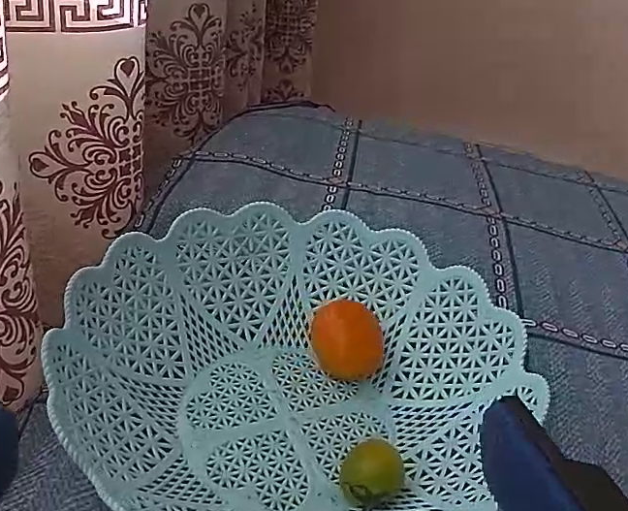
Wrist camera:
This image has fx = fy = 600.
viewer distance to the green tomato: 23.6 centimetres
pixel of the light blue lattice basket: x=155, y=323
